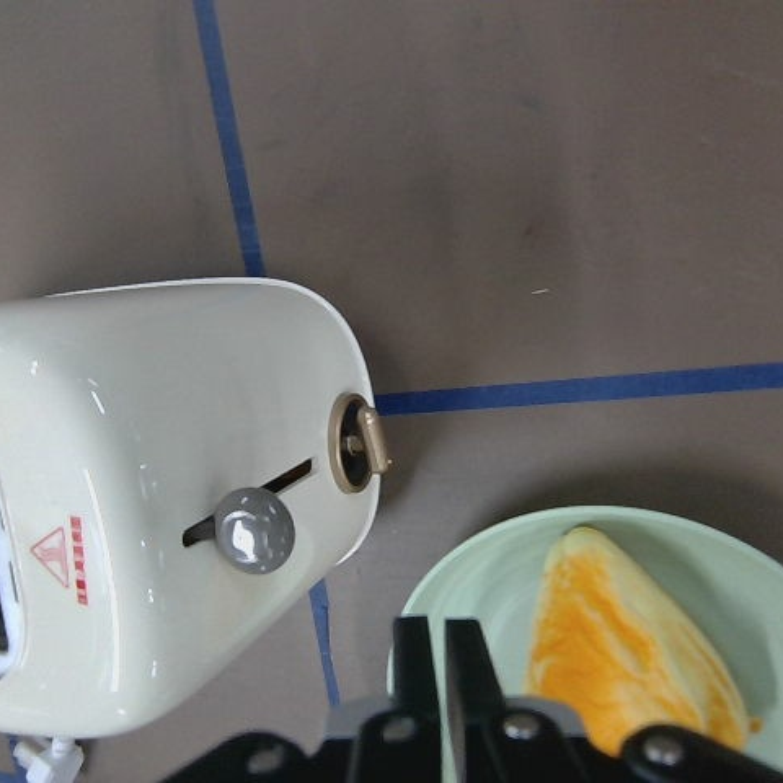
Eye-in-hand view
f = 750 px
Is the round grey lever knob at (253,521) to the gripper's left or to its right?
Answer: left
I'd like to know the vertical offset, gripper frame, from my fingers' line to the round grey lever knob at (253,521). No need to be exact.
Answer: up by 2 cm
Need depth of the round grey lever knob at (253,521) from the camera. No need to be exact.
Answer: 21 cm
